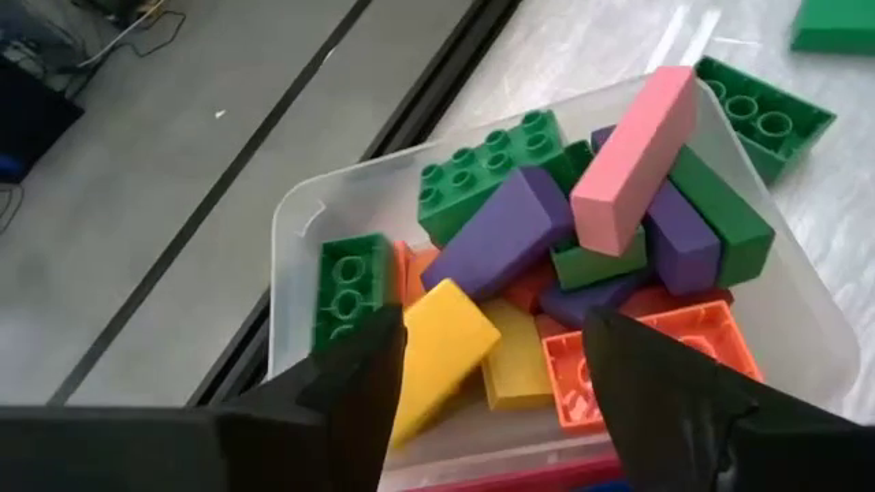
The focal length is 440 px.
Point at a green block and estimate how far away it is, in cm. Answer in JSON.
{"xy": [745, 233], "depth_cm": 13.9}
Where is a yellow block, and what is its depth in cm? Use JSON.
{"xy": [514, 366], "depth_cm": 17.5}
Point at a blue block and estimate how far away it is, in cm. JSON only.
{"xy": [524, 219], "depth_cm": 15.4}
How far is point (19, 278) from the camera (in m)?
1.739
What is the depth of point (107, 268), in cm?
161.0
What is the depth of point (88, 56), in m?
2.248
